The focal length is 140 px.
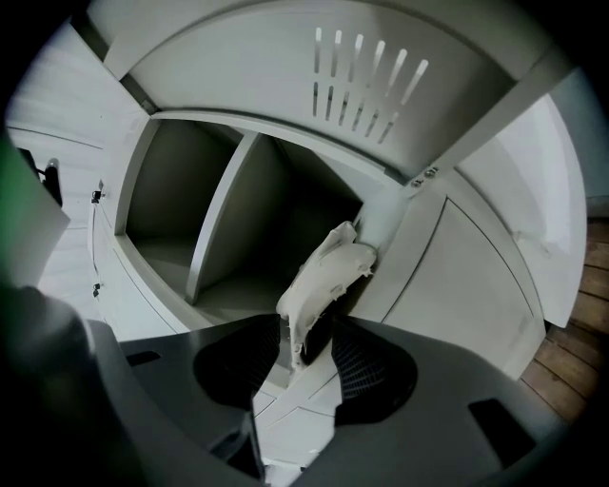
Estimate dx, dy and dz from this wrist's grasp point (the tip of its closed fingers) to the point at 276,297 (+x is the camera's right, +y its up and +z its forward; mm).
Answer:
(-69, -88, 249)

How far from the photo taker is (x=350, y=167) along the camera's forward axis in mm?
197

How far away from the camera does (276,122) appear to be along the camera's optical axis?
10.3 cm

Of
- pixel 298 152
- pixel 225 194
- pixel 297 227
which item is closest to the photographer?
pixel 225 194

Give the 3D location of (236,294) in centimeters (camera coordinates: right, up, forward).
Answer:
(-14.7, -11.0, 27.9)

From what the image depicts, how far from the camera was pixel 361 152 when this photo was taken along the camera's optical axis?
102 millimetres

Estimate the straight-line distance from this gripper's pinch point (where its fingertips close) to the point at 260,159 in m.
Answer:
0.219

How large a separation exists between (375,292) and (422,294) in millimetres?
41

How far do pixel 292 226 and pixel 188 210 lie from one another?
33.7 centimetres

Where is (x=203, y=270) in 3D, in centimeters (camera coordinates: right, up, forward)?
(-15.7, -4.3, 19.1)

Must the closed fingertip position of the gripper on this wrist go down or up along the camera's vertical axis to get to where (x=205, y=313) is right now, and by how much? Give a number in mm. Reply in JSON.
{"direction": "down", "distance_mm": 61}

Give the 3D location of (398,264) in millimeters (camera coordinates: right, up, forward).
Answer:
(71, -17, 99)

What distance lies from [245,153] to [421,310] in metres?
0.257

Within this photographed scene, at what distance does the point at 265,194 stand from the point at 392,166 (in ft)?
0.826

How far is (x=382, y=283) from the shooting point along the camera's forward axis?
0.102 meters

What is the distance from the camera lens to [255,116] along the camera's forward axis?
10.6cm

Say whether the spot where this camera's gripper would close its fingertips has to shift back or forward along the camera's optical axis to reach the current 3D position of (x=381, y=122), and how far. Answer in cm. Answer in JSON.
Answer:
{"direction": "back", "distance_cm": 3.6}

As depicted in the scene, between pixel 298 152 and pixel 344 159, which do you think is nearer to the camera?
pixel 344 159

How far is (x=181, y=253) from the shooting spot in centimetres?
29.6

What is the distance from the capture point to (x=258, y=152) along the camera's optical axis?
0.188m

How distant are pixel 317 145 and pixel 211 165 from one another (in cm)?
40.7

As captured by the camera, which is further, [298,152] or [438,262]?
[298,152]

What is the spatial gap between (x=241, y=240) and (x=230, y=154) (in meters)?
0.319

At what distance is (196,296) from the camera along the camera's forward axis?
197 millimetres

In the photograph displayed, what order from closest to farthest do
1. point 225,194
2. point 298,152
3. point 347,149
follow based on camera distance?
point 347,149 < point 225,194 < point 298,152

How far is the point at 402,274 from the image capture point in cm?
9.8

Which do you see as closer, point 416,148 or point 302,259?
point 416,148
